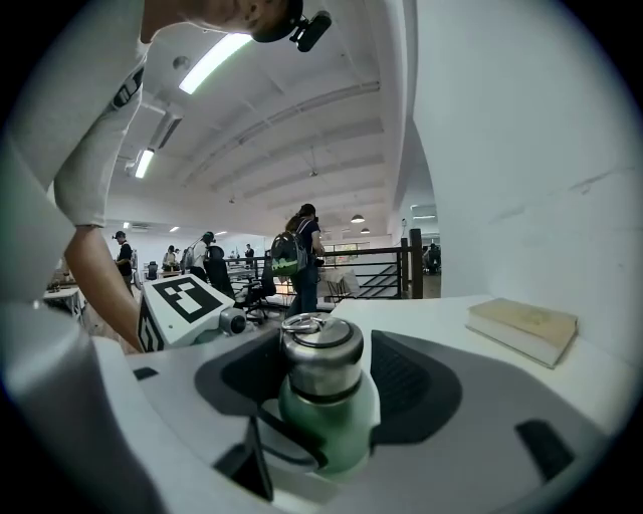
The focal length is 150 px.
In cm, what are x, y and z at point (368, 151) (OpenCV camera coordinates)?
(111.7, -272.6, 338.4)

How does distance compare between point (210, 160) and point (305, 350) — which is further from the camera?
point (210, 160)

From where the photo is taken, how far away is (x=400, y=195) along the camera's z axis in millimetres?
2948

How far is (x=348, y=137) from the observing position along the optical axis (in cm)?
293.6

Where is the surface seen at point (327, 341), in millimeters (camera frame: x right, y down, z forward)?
(1, 49, 80)

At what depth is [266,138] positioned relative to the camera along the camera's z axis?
2763 millimetres

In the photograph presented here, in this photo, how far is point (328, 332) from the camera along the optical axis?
0.288 feet

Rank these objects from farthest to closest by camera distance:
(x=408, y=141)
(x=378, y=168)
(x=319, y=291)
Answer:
(x=378, y=168) → (x=319, y=291) → (x=408, y=141)

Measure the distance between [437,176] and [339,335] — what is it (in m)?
1.233

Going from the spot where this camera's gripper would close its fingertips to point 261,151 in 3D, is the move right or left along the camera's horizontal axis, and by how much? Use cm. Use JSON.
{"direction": "left", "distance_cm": 155.4}

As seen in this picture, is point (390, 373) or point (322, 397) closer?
point (390, 373)

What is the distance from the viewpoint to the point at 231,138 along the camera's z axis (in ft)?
7.570

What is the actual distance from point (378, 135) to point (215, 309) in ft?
13.511

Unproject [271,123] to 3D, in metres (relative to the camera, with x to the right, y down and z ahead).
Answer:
(-0.985, -2.459, 2.197)

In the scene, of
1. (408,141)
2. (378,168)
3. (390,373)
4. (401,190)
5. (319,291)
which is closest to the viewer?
(390,373)

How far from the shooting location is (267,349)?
2.80 inches

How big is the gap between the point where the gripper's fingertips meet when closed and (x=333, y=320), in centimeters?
1.5

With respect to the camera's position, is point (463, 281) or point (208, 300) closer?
point (208, 300)

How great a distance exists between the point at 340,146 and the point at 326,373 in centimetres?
421.7

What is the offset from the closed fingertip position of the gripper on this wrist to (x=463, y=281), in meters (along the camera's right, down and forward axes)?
(0.742, 0.080, 0.527)

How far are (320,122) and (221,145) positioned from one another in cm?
214.2

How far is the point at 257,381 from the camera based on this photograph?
5.9 cm

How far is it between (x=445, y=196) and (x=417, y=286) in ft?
5.629

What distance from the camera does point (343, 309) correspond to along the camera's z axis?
1.710 feet

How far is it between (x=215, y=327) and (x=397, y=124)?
2322 mm

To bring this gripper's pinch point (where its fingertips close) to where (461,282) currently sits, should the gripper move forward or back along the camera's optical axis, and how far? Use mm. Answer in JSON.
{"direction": "forward", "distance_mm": 550}

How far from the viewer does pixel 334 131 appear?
9.080 ft
